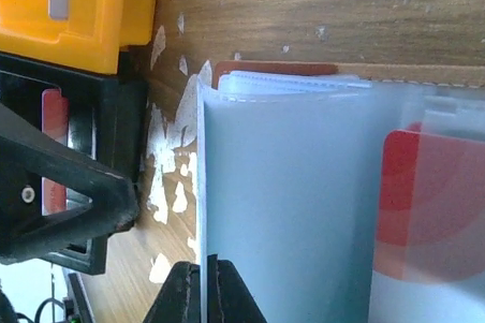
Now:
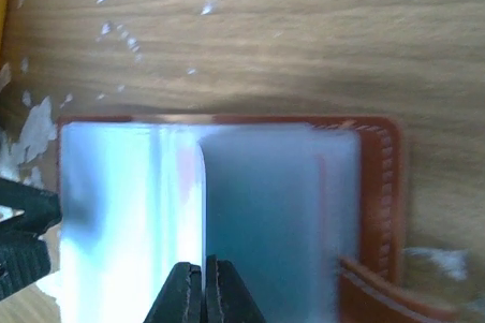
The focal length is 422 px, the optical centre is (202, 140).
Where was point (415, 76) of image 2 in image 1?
out of view
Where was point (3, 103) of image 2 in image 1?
[158, 75]
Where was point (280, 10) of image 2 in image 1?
out of view
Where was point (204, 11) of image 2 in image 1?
out of view
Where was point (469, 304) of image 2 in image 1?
out of view
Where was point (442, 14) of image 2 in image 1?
out of view
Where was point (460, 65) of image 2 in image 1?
out of view
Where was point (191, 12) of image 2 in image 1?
out of view
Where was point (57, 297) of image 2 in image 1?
out of view
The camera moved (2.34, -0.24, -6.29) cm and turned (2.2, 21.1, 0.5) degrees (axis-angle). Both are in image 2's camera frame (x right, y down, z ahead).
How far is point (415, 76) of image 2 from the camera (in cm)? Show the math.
Match in image 1: out of view, so can't triangulate
Depth by eye ≈ 9.8 cm
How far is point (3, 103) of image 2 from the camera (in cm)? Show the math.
Match in image 1: (158, 75)
Lens distortion: small
Corrected for the turn = (158, 75) rotated by (-2.2, -21.1, -0.5) degrees = (-13, 86)
Parallax in y = 86 − 103 = -17 px
Pixels from centre = 86 − 140 = -54 px
Depth = (focal length × move down − pixels from centre × move ahead) ÷ parallax = (422 × (-0.24) − (-54) × (-6.29)) ÷ (-17) = (-101.28 − 339.66) ÷ (-17) = -440.94 ÷ (-17) = 25.9 cm
